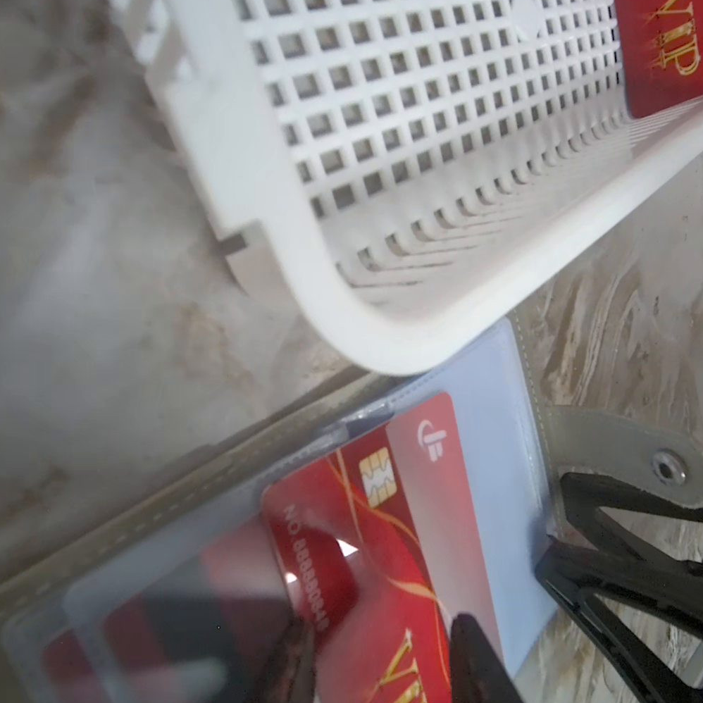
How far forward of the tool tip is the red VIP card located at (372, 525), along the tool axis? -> 0.9 inches.
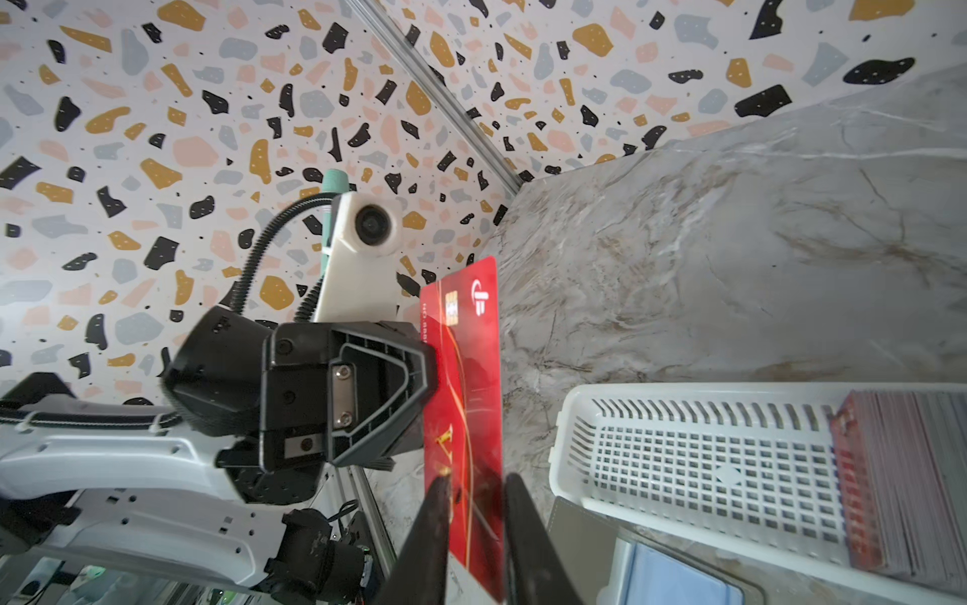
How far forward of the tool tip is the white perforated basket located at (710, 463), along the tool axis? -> 5.2 inches.
